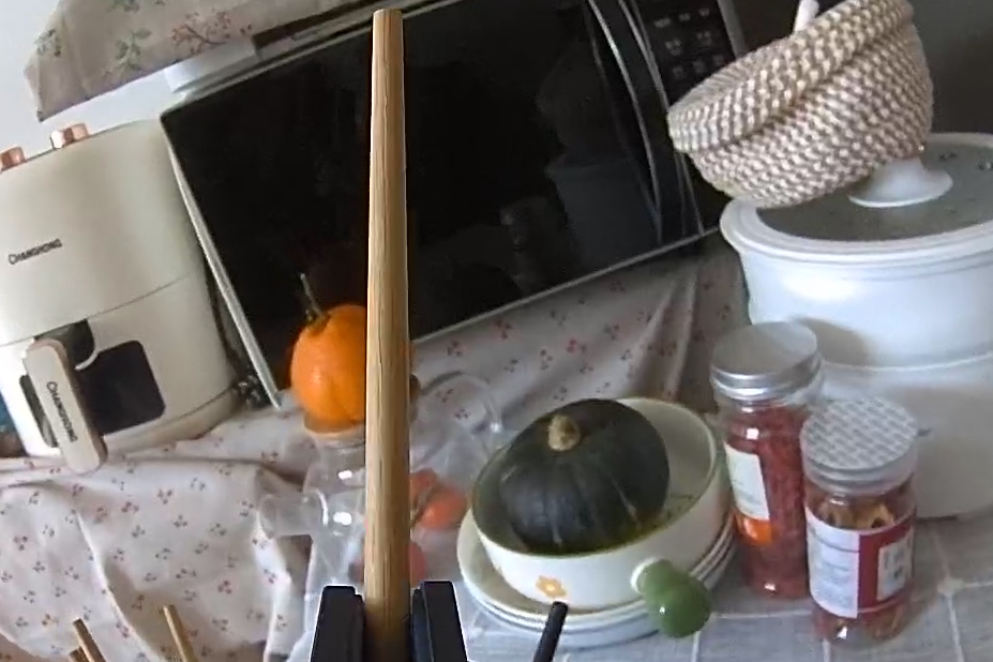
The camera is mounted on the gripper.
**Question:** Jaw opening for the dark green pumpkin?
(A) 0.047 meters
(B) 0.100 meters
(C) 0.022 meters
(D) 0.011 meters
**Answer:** (B) 0.100 meters

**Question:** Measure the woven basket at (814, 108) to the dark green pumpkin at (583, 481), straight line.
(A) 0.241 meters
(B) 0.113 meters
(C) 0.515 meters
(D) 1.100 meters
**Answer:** (A) 0.241 meters

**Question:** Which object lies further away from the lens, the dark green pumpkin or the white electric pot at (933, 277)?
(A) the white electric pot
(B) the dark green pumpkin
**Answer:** (B) the dark green pumpkin

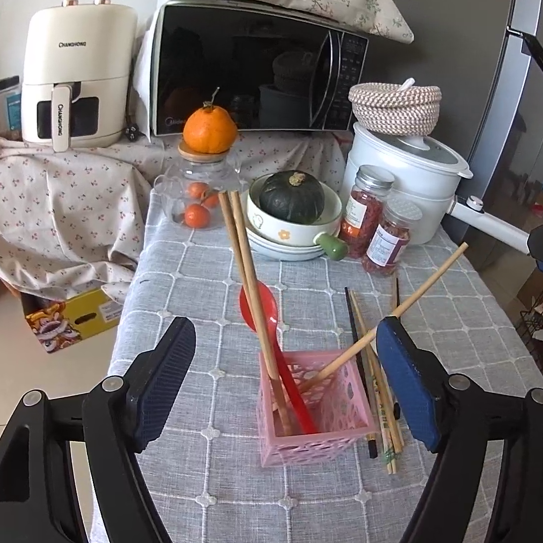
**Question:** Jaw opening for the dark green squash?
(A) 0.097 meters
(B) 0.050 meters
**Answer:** (A) 0.097 meters

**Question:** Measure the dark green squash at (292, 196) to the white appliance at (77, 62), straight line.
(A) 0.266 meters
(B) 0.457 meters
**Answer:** (B) 0.457 meters

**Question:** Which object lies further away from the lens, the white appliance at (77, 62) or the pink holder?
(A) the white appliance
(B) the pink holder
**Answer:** (A) the white appliance

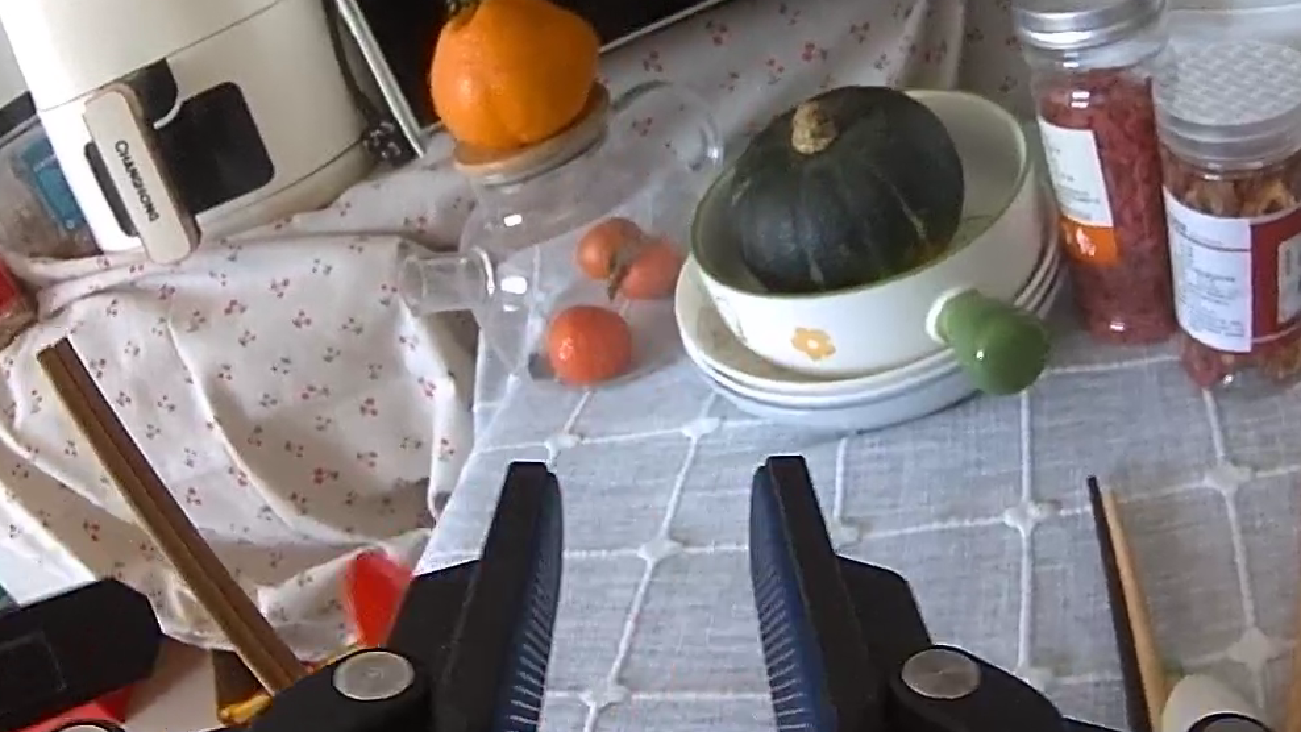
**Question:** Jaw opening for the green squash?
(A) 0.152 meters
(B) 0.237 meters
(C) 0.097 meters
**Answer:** (C) 0.097 meters

